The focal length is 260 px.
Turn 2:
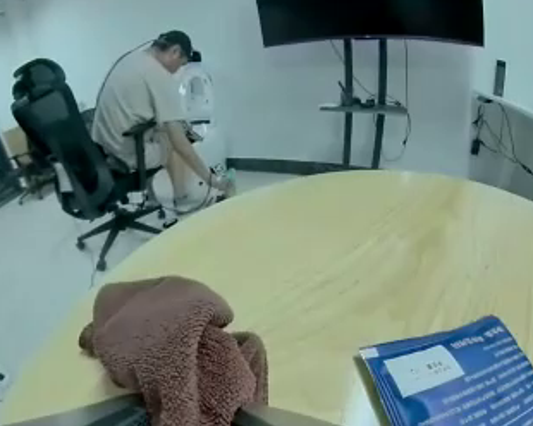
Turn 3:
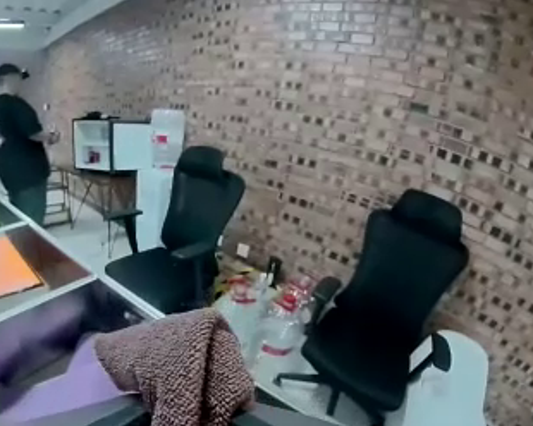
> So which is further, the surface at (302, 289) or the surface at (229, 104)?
the surface at (229, 104)
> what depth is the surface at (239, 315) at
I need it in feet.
5.2 ft
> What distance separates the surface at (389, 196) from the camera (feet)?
6.4 ft
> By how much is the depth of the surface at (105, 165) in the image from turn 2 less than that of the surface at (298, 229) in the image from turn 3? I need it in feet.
2.3 ft
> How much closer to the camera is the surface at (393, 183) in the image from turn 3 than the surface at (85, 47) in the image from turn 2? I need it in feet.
6.4 ft
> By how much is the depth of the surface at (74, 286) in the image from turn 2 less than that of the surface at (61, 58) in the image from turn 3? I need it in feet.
6.8 ft
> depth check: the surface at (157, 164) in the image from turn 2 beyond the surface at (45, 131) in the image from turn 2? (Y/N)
Y
